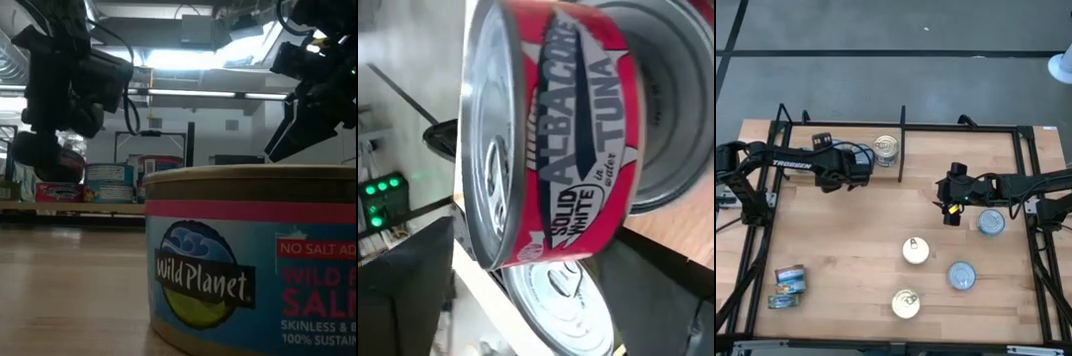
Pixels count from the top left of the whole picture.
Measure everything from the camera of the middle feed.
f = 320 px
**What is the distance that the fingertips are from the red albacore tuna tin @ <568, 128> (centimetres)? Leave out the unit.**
4.9

